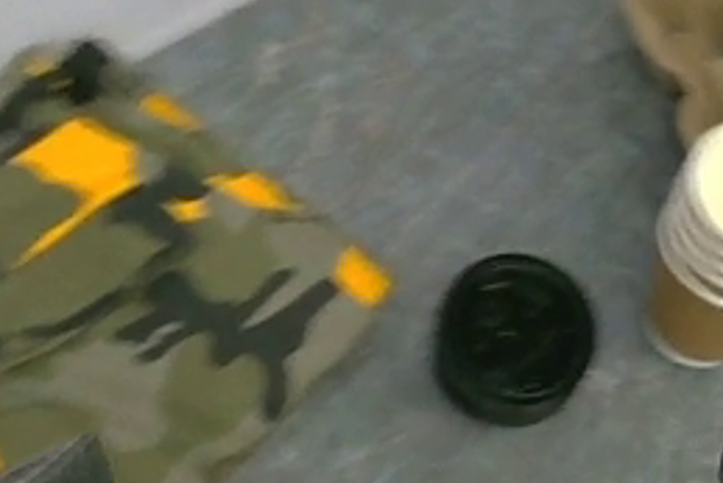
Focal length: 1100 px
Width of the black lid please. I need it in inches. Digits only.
3.5

